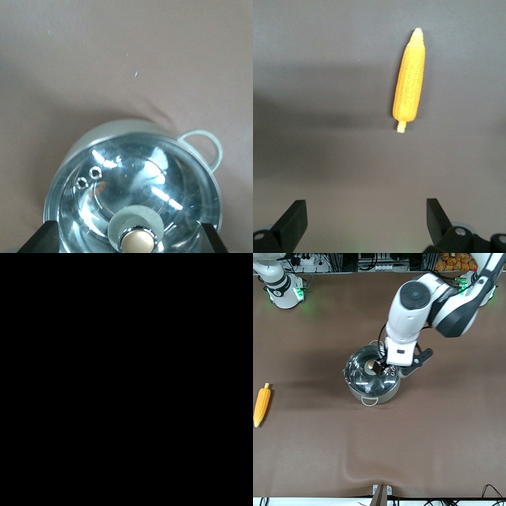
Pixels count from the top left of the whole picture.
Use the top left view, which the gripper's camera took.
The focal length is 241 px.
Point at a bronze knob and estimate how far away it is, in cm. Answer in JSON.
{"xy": [137, 242], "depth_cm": 26.4}
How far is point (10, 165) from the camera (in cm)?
41.7
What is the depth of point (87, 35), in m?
0.39
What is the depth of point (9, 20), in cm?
37.2
